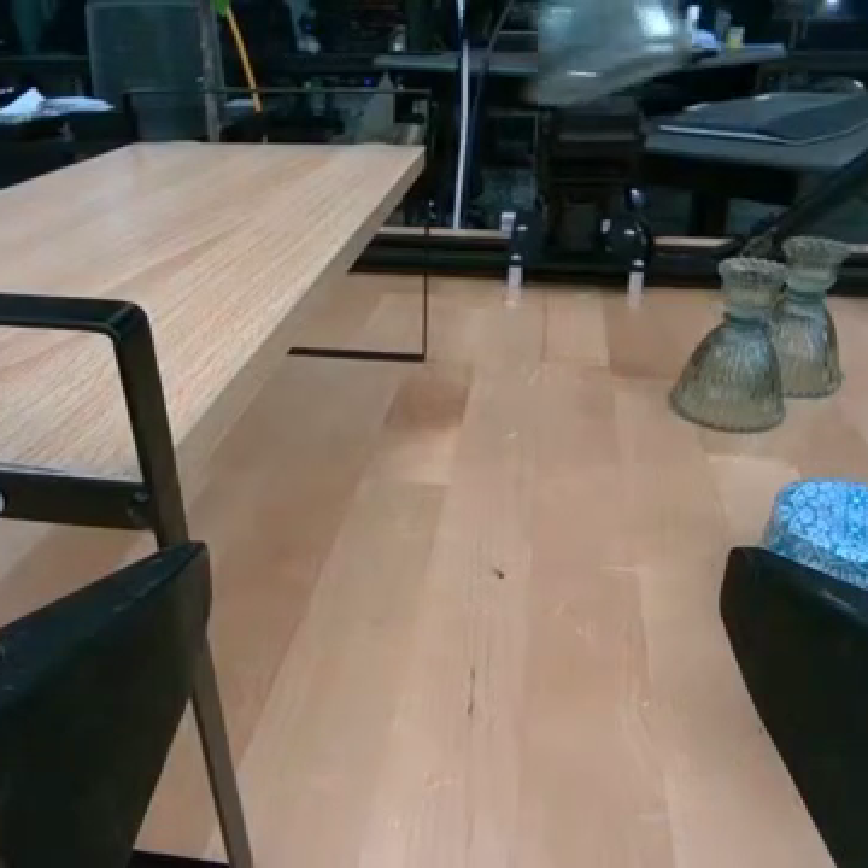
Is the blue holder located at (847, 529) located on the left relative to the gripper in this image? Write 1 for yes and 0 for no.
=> 0
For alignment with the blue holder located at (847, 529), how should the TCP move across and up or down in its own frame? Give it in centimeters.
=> 18.1 cm to the right; 9.0 cm down
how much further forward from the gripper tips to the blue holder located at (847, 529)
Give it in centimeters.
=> approx. 19.7 cm
